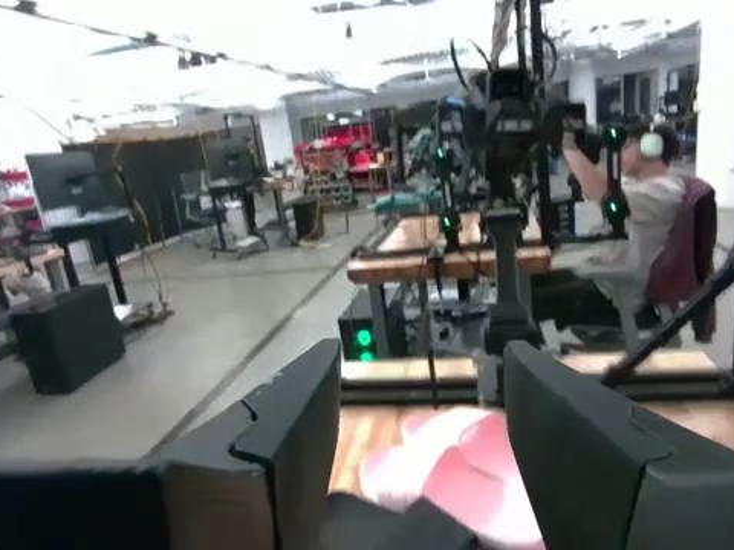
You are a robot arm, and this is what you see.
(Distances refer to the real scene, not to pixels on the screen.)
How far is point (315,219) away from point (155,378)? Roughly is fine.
11 feet
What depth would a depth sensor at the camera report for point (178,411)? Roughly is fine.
9 feet
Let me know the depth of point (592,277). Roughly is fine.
7 feet
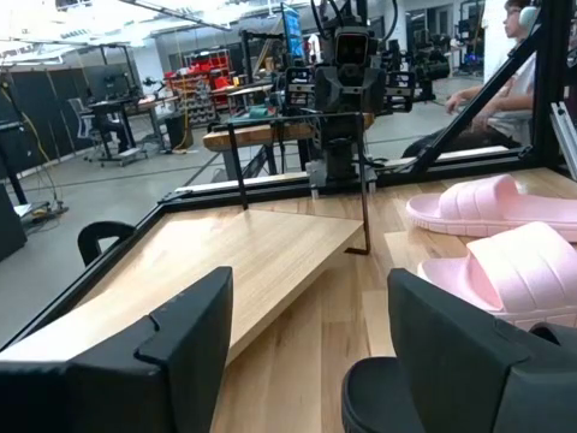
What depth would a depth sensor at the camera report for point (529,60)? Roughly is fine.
2 feet
